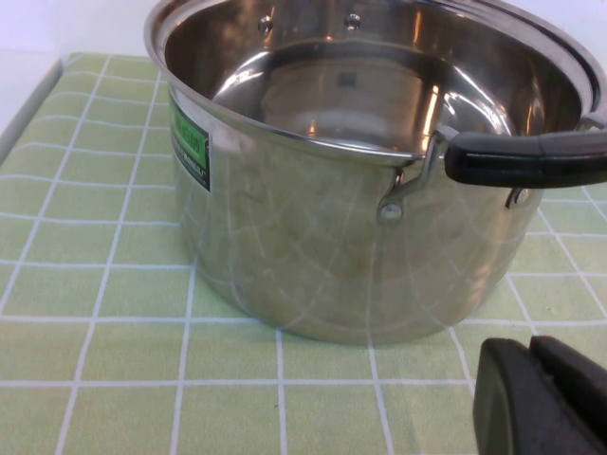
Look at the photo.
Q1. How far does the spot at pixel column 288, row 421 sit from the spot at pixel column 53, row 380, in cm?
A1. 11.8

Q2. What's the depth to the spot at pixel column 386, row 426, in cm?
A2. 28.2

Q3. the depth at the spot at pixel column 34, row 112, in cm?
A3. 49.8

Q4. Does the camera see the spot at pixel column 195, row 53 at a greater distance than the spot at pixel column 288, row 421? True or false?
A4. True.

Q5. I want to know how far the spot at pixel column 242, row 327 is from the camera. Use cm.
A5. 32.3

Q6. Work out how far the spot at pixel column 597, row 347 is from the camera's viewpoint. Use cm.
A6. 33.5

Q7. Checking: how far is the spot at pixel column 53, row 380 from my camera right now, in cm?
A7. 28.6

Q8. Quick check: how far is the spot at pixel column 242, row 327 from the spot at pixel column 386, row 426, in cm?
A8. 9.5

